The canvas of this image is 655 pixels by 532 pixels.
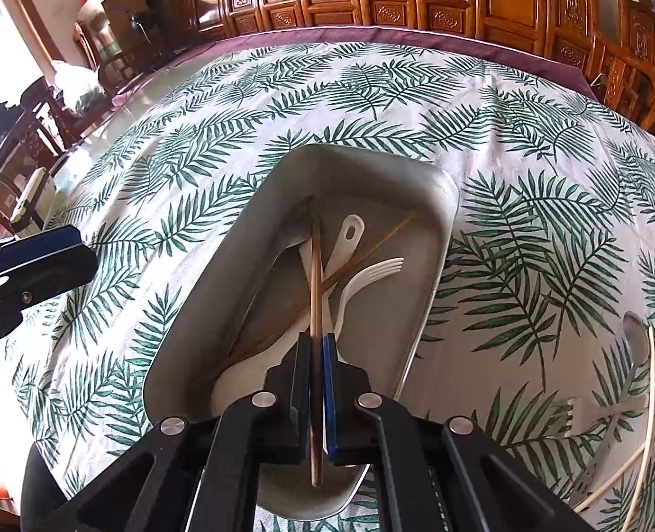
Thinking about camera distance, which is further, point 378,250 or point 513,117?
point 513,117

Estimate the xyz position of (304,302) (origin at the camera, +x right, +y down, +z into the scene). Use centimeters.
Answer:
(-1.5, 2.4, 19.0)

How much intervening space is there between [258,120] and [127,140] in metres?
0.289

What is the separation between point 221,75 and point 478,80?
0.465 m

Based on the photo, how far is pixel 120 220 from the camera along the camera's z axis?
284mm

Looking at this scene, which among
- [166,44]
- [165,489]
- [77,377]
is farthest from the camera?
[166,44]

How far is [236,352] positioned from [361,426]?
0.416 feet

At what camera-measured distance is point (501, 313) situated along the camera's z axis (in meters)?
0.169

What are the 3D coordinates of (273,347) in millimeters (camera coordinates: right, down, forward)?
(-32, 48, 167)

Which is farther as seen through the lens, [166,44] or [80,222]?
[166,44]

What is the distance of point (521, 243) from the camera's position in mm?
191

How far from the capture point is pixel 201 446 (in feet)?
0.211

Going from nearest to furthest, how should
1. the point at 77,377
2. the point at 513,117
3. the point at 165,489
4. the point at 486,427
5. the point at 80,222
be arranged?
the point at 165,489 < the point at 486,427 < the point at 77,377 < the point at 513,117 < the point at 80,222

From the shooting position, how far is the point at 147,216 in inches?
10.82

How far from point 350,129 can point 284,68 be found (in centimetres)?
25.1

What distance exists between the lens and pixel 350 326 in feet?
0.593

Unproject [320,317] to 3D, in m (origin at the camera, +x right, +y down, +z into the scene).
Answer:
(-0.003, 0.023, 0.129)

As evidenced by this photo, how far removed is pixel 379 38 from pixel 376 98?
0.673 metres

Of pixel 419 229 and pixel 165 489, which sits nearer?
pixel 165 489

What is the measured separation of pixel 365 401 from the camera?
79 mm

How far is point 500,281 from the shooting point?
0.180 metres

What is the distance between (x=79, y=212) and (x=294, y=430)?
468mm

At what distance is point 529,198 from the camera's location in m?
0.209
